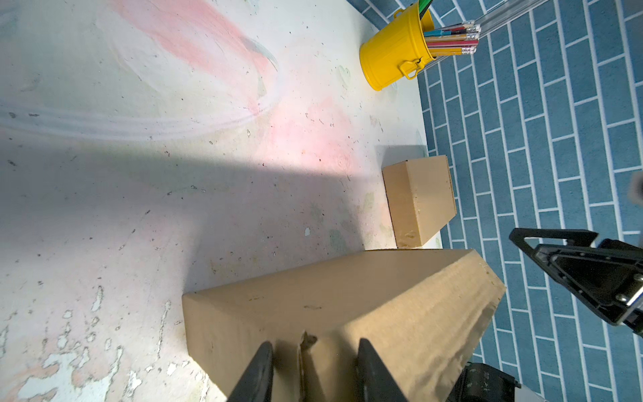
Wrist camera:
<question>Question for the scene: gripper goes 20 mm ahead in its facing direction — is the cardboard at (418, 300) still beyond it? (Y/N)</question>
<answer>Y.</answer>
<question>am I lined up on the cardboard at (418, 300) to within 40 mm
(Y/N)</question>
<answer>N.</answer>
